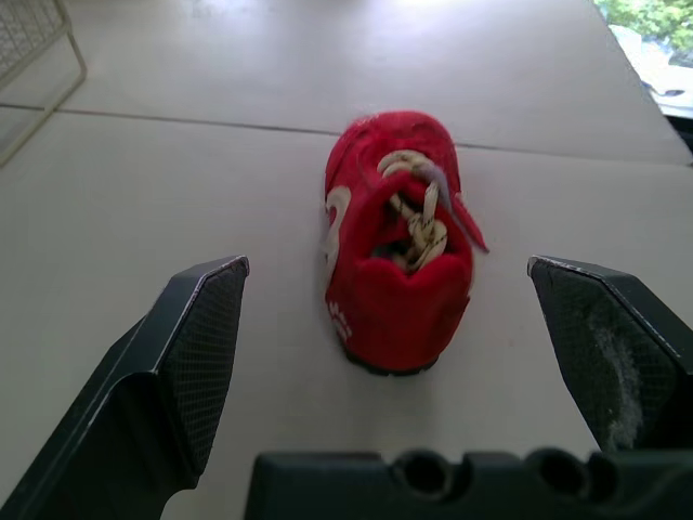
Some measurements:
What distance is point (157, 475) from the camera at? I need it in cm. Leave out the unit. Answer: 6
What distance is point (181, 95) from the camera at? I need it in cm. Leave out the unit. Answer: 31
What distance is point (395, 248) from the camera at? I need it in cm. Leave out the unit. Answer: 17
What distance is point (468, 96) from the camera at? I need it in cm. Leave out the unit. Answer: 33
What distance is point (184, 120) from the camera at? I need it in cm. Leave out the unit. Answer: 29
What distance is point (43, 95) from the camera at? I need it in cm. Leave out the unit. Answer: 31
